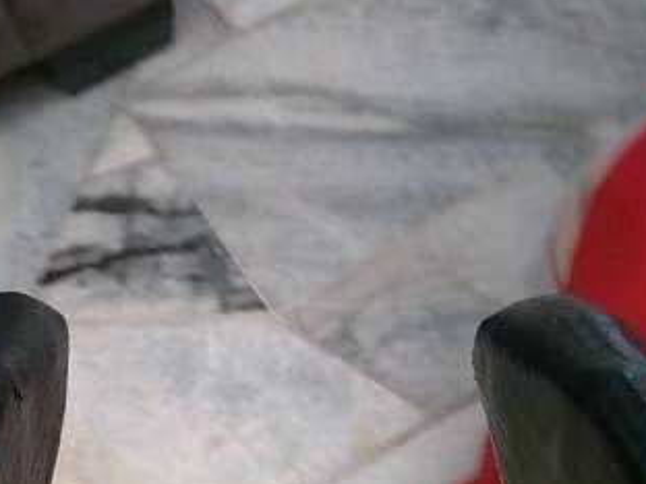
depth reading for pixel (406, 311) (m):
0.65
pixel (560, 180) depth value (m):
0.70
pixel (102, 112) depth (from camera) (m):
0.77
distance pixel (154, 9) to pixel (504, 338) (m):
0.71
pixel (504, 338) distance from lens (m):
0.10
